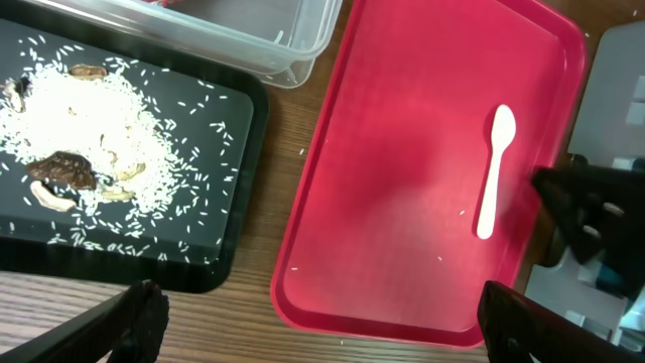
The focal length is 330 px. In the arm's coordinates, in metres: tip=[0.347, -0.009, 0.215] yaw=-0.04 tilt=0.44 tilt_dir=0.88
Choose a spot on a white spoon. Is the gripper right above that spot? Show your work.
White spoon: at (502, 135)
Going straight down, the gripper lands at: (256, 193)
Error right in the picture ≈ 0.279 m
Error up in the picture ≈ 0.058 m
Picture right, in the arm's axes = (cos(yaw), sin(yaw)) = (cos(-0.04), sin(-0.04)) = (0.999, -0.040)
Picture up, in the arm's axes = (-sin(yaw), cos(yaw)) = (0.040, 0.999)
Move = error right × picture right + error up × picture up = 0.279 × (0.999, -0.040) + 0.058 × (0.040, 0.999) = (0.281, 0.047) m
New position = tip + move = (0.347, -0.009) + (0.281, 0.047) = (0.628, 0.038) m
Length of the move = √(0.281² + 0.047²) = 0.285 m
Lined up (within 0.02 m)? 0.285 ≥ 0.02, so no
